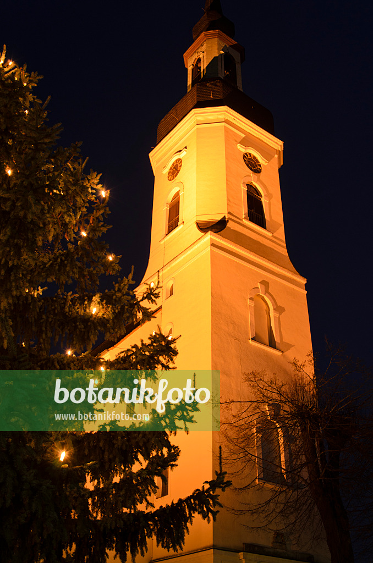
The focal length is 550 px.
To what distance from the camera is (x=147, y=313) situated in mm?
8242

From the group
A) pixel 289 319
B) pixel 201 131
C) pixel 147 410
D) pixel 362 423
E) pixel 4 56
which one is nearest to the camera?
pixel 4 56

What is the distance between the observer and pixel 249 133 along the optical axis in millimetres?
21484

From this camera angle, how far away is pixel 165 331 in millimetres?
16422

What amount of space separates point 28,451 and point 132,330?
42.4 feet

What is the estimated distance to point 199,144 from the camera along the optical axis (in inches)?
797

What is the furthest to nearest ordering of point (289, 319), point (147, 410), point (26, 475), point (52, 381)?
point (289, 319)
point (147, 410)
point (52, 381)
point (26, 475)

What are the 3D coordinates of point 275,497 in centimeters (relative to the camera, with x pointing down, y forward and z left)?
(484, 1227, -199)

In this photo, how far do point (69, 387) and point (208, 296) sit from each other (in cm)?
802

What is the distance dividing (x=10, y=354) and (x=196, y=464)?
23.7ft

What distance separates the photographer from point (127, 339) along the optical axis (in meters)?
19.3

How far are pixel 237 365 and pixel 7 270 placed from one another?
813cm

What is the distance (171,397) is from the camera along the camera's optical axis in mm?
13922

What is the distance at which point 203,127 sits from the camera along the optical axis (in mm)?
20750

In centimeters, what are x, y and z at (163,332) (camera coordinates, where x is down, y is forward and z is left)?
(155, 1652, 69)

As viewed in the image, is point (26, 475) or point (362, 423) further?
point (362, 423)

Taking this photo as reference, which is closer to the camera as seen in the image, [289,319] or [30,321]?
[30,321]

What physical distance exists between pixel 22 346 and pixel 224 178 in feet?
41.2

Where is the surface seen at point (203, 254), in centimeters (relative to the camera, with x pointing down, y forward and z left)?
(-79, 1627, -50)

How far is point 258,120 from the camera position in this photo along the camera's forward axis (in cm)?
2200

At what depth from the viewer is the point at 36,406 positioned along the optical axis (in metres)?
6.52

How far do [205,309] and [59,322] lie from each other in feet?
24.0

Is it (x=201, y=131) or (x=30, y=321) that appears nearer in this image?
(x=30, y=321)
